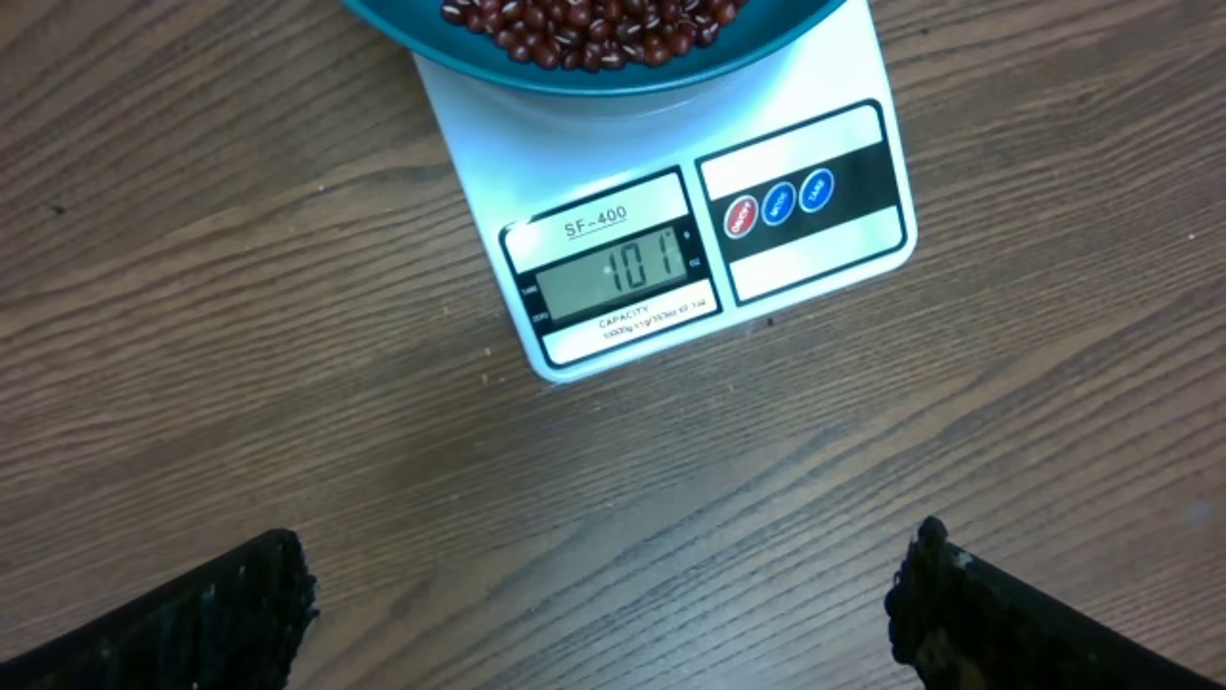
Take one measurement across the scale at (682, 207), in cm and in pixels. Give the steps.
True span ≈ 15.3 cm
Opposite edges: (477, 224), (893, 110)
Span in the image = √((893 − 477)² + (224 − 110)²) = 431 px
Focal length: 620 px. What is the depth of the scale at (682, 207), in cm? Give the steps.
Depth = focal length × true span / span in the image = 620 × 15.3 / 431 = 22.0 cm
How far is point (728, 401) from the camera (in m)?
0.254
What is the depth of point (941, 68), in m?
0.237
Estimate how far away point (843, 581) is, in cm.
26.8
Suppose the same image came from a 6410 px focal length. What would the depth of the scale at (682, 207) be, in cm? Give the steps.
Depth = focal length × true span / span in the image = 6410 × 15.3 / 431 = 227.5 cm
